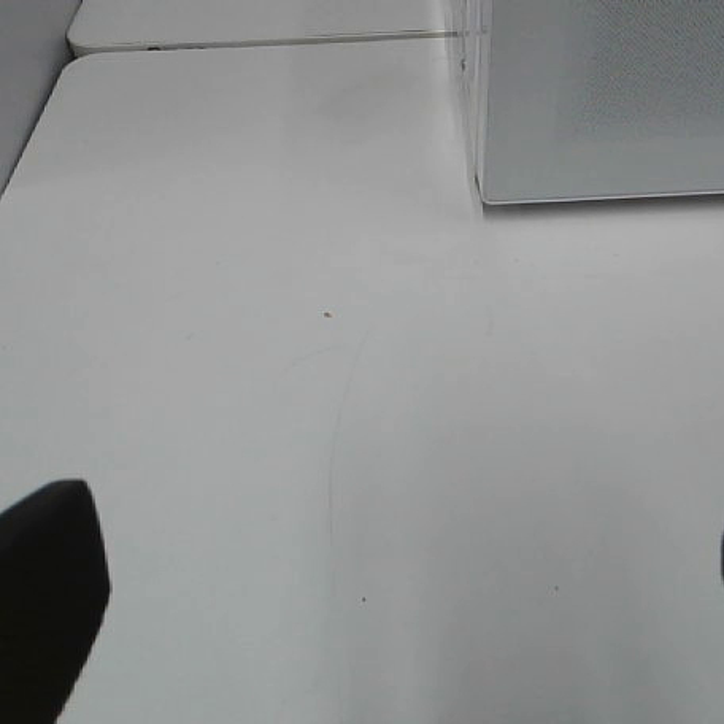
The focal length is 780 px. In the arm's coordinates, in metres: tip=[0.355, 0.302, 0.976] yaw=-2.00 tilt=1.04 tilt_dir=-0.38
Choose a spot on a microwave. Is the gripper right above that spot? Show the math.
Microwave: pixel (597, 99)
Spot straight below the gripper: below the picture
Gap right in the picture ≈ 0.102 m
Gap up in the picture ≈ 0.366 m
Picture right, in the arm's axes = (cos(yaw), sin(yaw)) = (cos(-2.00), sin(-2.00)) = (-0.416, -0.909)
Picture up, in the arm's axes = (-sin(yaw), cos(yaw)) = (0.909, -0.416)
Move = gap right × picture right + gap up × picture up = 0.102 × (-0.416, -0.909) + 0.366 × (0.909, -0.416) = (0.290, -0.245) m
Target = tip + move = (0.355, 0.302) + (0.290, -0.245) = (0.645, 0.057) m
Length of the move = √(0.290² + (-0.245)²) = 0.380 m
Lined up (within 0.02 m)? 0.380 ≥ 0.02, so no
